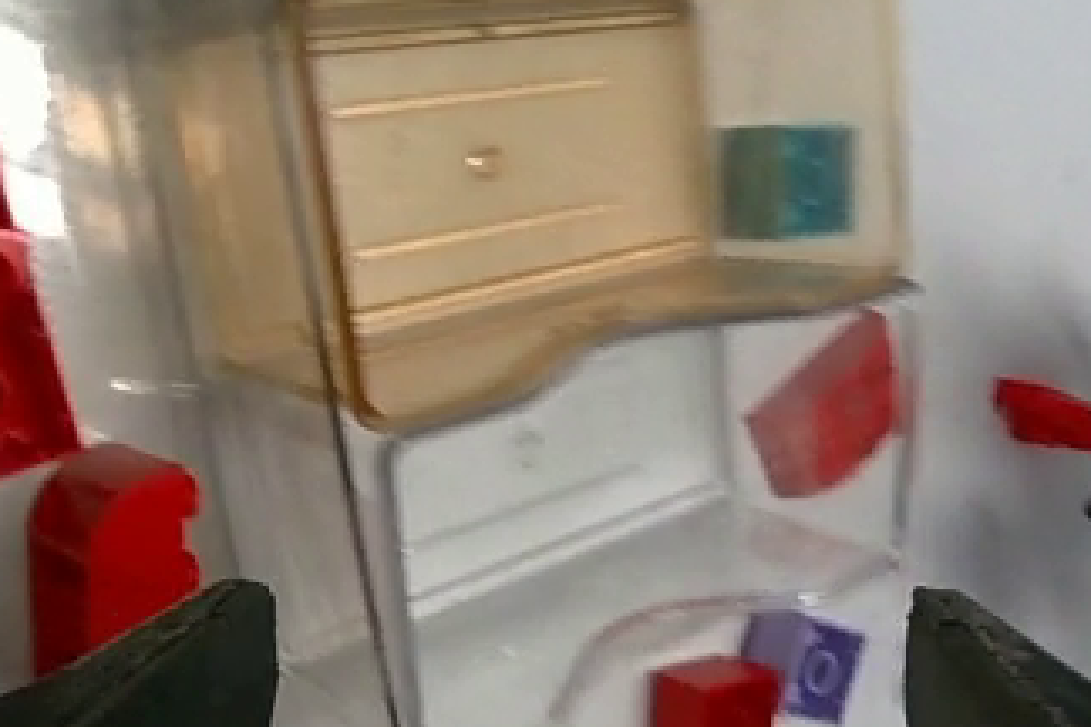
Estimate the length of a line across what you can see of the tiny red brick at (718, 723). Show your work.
Physical size: about 3.7 cm
Endpoints: (651, 723), (772, 723)
Size in pixels = 772 - 651 = 121 px
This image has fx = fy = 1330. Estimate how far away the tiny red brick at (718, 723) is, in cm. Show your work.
Distance = focal length * physical size / size in pixels = 1330 * 3.7 / 121 = 40.7 cm
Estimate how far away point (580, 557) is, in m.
0.368
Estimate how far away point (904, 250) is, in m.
0.338
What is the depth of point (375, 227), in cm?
30.8
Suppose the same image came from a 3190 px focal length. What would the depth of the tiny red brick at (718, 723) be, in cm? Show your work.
Distance = focal length * physical size / size in pixels = 3190 * 3.7 / 121 = 97.5 cm
